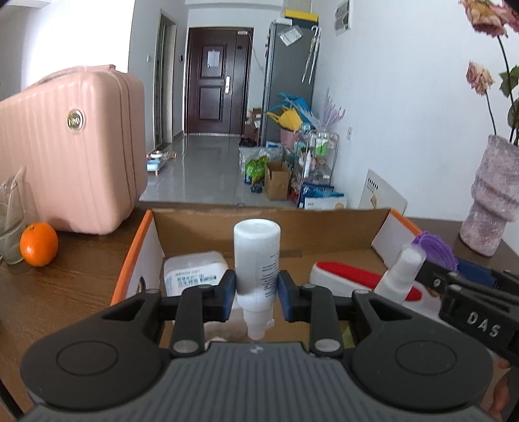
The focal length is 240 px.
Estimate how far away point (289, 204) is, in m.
2.141
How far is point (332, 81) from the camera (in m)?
1.937
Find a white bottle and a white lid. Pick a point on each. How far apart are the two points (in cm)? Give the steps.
White bottle: at (395, 284), depth ≈ 13.1 cm
White lid: at (258, 321), depth ≈ 14.6 cm
Difference in the image plane ≈ 9.0 cm
Depth difference = 14.6 - 13.1 = 1.5 cm
Total distance = sqrt(difference in the image plane^2 + depth difference^2) = sqrt(9.0^2 + 1.5^2) = 9.1 cm
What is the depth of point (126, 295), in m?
0.162
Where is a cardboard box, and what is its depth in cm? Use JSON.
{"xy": [278, 175], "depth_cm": 212.0}
